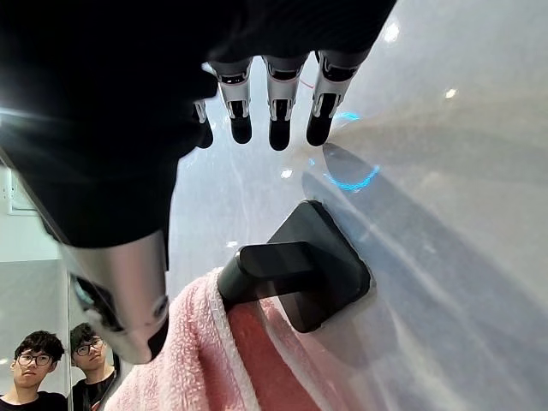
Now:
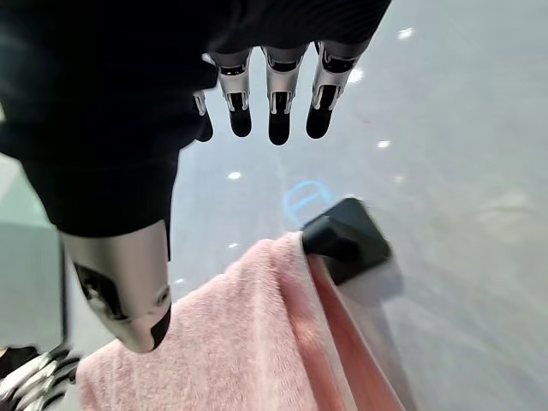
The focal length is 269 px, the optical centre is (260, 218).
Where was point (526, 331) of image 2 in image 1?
out of view
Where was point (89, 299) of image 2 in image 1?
on the gripper
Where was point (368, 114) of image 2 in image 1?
hidden
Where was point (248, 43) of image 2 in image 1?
on the gripper
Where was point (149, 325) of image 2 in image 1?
on the gripper
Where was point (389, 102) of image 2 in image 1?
hidden
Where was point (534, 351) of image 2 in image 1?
out of view
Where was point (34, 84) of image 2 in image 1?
on the gripper
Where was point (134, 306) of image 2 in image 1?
on the gripper
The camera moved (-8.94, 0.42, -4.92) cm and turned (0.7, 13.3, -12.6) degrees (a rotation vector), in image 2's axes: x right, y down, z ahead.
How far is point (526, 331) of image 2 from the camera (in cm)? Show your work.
Same point in image 1: out of view, so can't triangulate
Estimated depth ≈ 19.3 cm
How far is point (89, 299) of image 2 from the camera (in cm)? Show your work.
Same point in image 1: it moves with the camera, so can't triangulate
Estimated depth ≈ 7.5 cm
